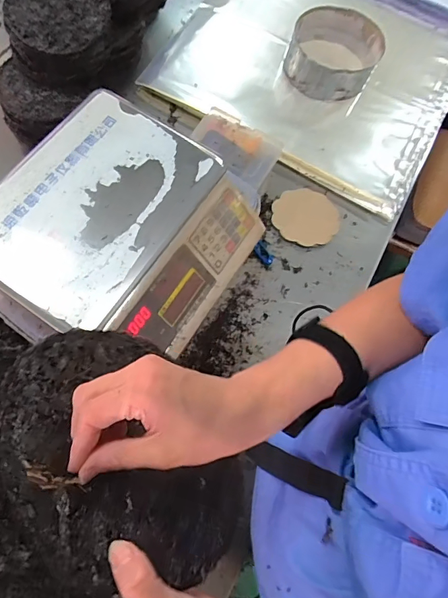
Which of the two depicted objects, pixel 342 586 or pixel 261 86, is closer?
pixel 342 586

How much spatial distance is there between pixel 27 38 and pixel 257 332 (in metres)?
0.717

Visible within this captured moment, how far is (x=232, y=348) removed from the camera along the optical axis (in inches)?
31.08

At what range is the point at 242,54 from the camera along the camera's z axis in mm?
1024

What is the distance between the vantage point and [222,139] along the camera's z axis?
84.7 cm

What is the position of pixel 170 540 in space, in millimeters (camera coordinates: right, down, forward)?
(-37, 161, 283)

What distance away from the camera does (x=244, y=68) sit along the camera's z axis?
1018 mm

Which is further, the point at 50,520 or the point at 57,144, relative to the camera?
the point at 57,144

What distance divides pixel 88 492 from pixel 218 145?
2.374 feet

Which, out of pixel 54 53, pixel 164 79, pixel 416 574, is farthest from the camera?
pixel 164 79

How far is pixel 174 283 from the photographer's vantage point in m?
0.563

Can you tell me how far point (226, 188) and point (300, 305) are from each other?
1.056ft

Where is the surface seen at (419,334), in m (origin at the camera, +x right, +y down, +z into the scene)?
(0.154, 0.027, 0.359)

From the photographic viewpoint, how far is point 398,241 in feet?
3.884

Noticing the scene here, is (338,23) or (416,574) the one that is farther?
(338,23)

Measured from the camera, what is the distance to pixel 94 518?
0.869 ft

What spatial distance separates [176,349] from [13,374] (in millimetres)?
292

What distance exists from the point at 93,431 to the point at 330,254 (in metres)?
0.724

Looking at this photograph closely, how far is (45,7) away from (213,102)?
0.386m

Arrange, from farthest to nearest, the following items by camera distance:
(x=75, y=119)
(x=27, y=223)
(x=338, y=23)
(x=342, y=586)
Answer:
(x=338, y=23) → (x=75, y=119) → (x=27, y=223) → (x=342, y=586)

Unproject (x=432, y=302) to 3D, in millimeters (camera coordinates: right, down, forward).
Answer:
(158, 1, 346)

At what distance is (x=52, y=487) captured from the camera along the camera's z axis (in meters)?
0.261

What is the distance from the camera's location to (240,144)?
858 mm
